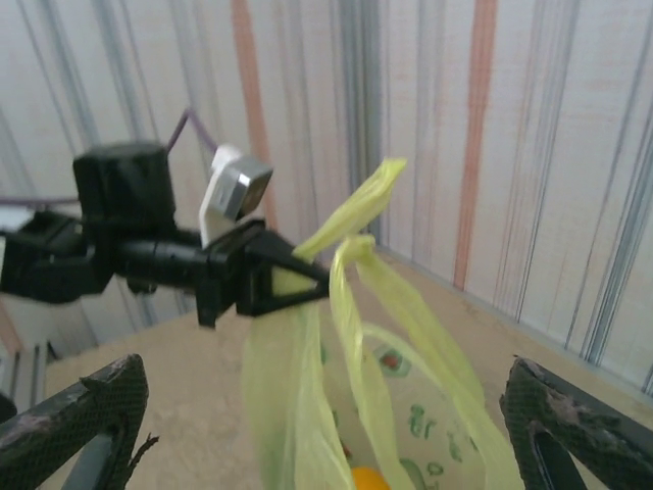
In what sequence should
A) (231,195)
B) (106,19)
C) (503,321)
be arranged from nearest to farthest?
(231,195), (106,19), (503,321)

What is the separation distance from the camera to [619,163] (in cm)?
51.8

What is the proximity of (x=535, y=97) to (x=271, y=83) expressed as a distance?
1.568ft

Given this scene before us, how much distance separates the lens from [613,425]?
6.6 cm

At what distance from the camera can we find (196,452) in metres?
0.516

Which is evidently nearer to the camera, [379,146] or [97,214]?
[97,214]

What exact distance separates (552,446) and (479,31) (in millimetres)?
699

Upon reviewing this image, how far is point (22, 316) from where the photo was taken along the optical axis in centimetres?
71.4

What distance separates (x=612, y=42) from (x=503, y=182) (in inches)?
9.45

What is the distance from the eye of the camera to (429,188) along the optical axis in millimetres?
833

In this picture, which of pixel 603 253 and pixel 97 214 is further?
pixel 603 253

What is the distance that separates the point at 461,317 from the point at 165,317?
600 millimetres

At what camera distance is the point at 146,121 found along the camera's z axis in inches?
27.93

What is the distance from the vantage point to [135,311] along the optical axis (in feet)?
2.675

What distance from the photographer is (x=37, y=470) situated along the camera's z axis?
0.210ft

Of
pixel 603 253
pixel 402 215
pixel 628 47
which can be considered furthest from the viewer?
pixel 402 215

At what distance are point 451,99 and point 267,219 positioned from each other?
17.70 inches

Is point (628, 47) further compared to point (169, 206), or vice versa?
point (628, 47)

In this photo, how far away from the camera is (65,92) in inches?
25.00

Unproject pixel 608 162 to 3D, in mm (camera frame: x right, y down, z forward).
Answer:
(378, -106, 529)

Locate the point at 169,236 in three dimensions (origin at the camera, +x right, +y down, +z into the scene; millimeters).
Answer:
(-132, -5, 343)

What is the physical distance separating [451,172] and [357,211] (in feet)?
1.805

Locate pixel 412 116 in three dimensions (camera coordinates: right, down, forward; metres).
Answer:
(0.180, -0.254, 0.813)
